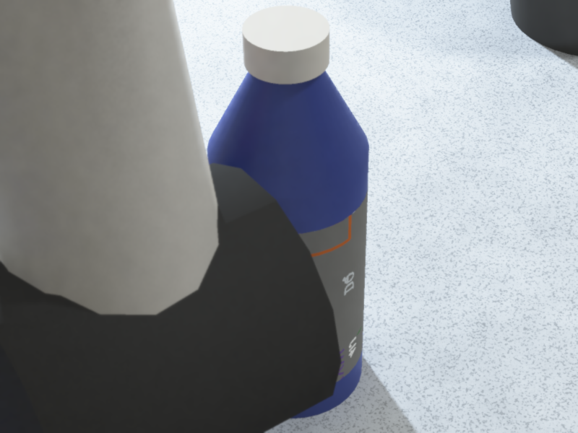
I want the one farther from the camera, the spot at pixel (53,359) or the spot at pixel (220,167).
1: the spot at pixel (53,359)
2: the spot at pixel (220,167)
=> 2
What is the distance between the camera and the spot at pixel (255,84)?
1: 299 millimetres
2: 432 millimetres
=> 2
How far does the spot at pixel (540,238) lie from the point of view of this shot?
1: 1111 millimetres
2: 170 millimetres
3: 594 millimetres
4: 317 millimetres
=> 3
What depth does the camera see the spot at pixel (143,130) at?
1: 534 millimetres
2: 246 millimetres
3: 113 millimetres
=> 2
